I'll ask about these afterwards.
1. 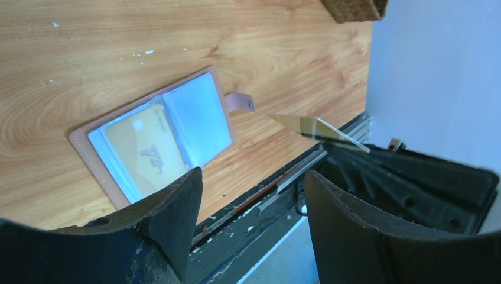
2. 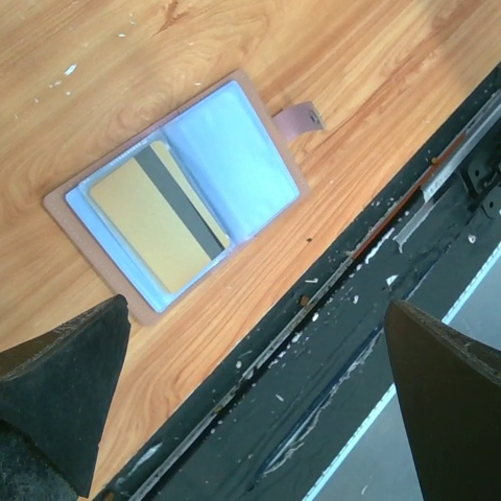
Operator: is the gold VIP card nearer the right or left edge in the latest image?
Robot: Left
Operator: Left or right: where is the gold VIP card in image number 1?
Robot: Left
